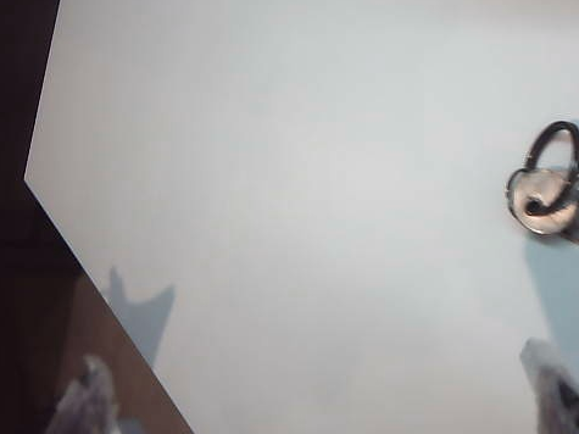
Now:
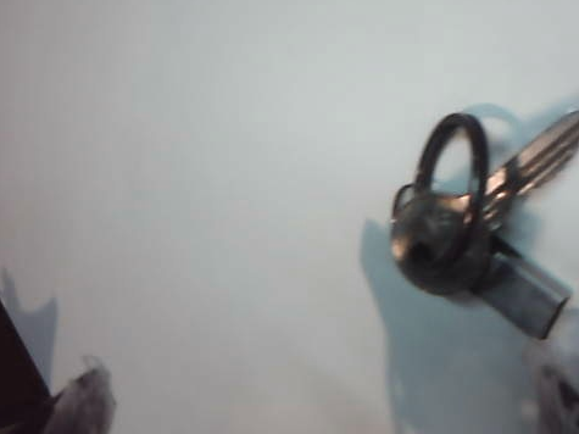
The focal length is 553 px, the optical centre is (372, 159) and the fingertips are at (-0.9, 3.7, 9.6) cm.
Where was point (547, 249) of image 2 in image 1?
out of view
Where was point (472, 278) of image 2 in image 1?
[567, 223]
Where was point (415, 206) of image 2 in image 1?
[529, 176]
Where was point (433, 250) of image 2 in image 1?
[543, 200]
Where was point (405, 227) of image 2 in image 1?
[520, 192]
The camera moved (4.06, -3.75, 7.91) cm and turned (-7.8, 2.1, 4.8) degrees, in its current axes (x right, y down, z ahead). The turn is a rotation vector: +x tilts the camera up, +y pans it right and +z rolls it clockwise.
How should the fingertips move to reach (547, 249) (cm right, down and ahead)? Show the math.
In image 1: out of view, so can't triangulate
Estimated depth: about 12.2 cm
Right of the camera = (x - centre x) * depth / focal length = (547 - 372) * 12.2 / 553 = 3.9 cm
Down from the camera = (y - centre y) * depth / focal length = (249 - 159) * 12.2 / 553 = 2.0 cm
Offset = (right, down, depth) - fingertips = (3.9, 2.0, 12.2) - (-0.9, 3.7, 9.6) = (4.8, -1.7, 2.6) cm
Between the fingers? no
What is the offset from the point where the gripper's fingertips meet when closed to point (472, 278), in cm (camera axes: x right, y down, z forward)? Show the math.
In image 1: (567, 223)
Lens distortion: small
Without the rotation = (567, 223) rotated by (7.8, -2.1, -4.8) degrees = (545, 132)
Parallax in y = 132 - 278 = -146 px
Pixels from centre = 132 - 159 = -27 px
Depth = (focal length * move down - pixels from centre * move ahead) / parallax = (553 * (-3.75) - (-27) * 7.91) / (-146) = (-2073.75 - (-213.57)) / (-146) = -1860.18 / (-146) = 12.7 cm
Right of the camera = (x - centre x) * depth / focal length = (472 - 372) * 12.7 / 553 = 2.3 cm
Down from the camera = (y - centre y) * depth / focal length = (278 - 159) * 12.7 / 553 = 2.7 cm
Offset = (right, down, depth) - fingertips = (2.3, 2.7, 12.7) - (-0.9, 3.7, 9.6) = (3.2, -1.0, 3.1) cm
Between the fingers? no
